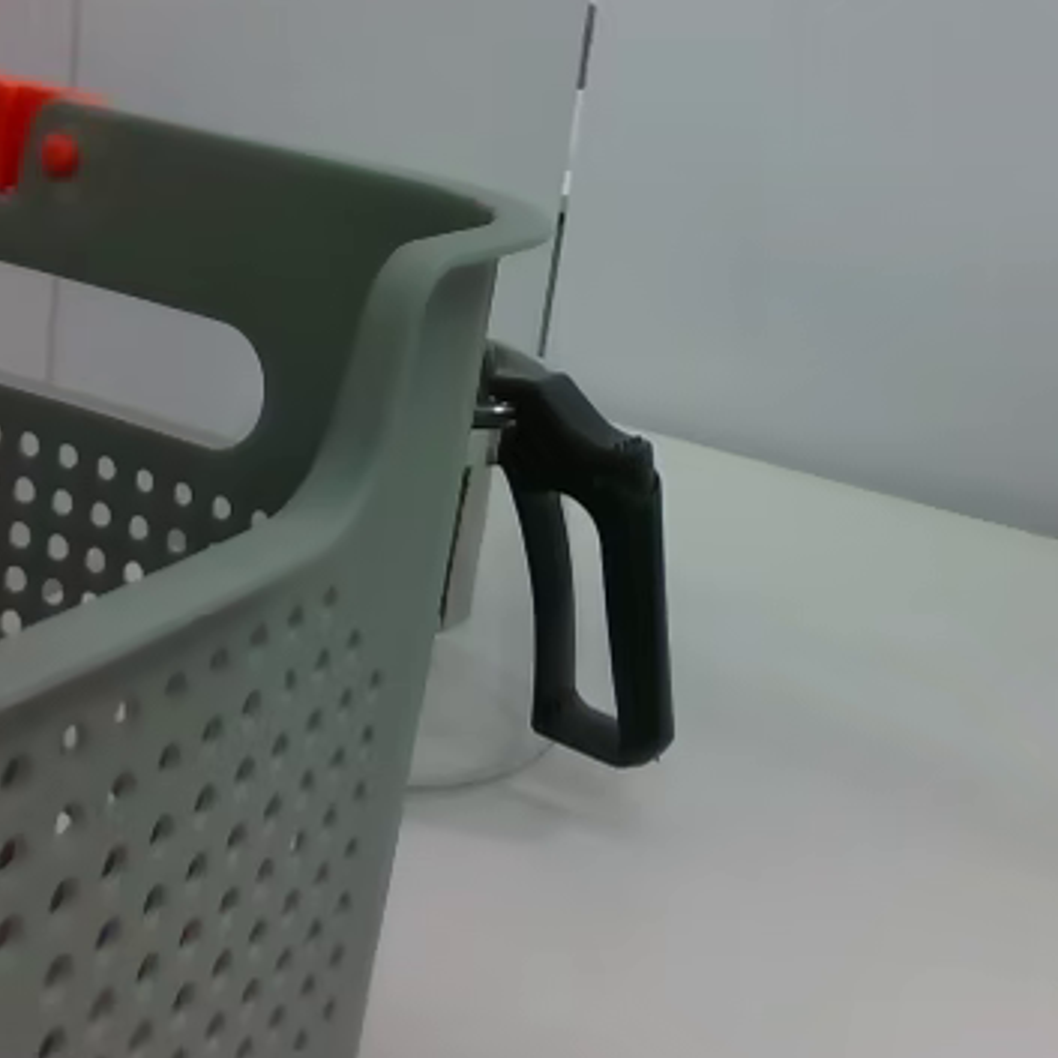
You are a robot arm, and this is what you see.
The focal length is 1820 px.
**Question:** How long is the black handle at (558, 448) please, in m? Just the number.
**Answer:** 0.110

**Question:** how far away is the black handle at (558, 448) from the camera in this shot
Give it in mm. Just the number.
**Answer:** 495

